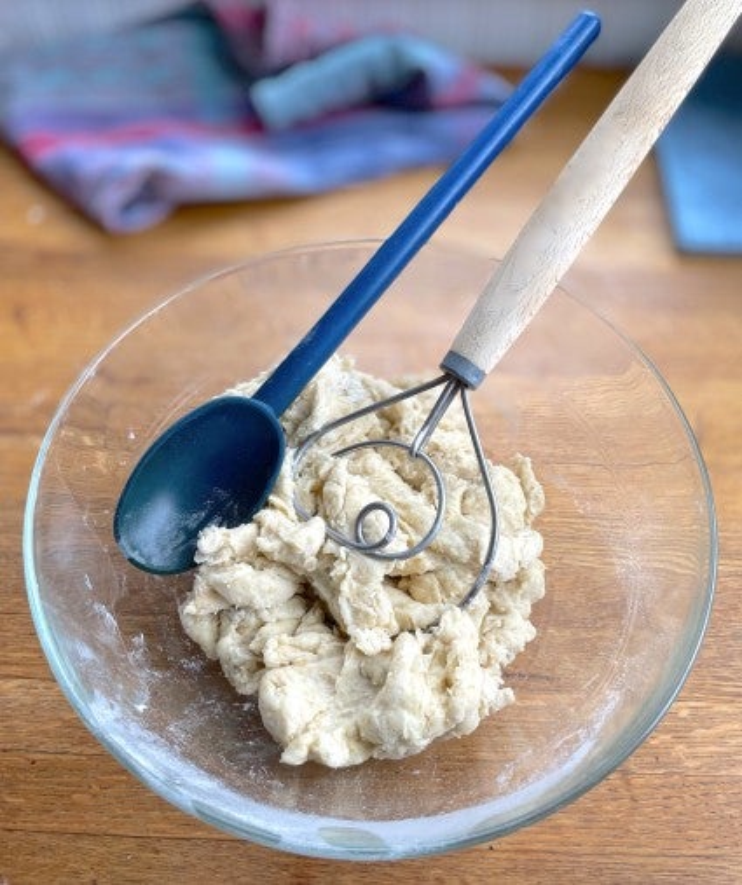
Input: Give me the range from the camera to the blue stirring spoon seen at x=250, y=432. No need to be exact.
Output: Around 26 in.
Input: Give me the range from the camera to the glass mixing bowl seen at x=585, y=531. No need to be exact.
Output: Around 28 in.
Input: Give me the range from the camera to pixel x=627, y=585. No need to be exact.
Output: Around 27 in.
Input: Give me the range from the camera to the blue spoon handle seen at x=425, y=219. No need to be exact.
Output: Around 26 in.
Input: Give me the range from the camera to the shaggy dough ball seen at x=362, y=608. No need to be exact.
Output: Around 25 in.
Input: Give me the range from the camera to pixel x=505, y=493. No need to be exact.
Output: Around 26 in.
